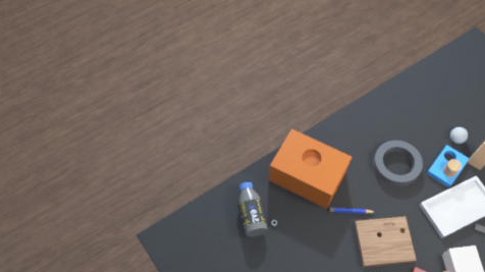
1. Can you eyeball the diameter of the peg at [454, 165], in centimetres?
3.0
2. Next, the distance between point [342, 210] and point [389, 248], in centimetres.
13.3
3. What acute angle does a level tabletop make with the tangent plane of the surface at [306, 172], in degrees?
0
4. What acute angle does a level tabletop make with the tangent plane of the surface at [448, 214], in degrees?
0
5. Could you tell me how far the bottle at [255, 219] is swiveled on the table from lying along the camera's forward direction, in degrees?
11
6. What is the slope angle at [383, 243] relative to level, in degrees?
0
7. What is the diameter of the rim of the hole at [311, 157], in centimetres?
4.5
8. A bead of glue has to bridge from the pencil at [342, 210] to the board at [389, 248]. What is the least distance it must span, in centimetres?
1.9
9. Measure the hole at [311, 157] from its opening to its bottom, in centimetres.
1.1
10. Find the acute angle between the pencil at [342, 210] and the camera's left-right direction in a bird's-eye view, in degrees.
4
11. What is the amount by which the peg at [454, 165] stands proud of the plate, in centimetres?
3.4
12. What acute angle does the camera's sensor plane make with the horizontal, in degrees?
30
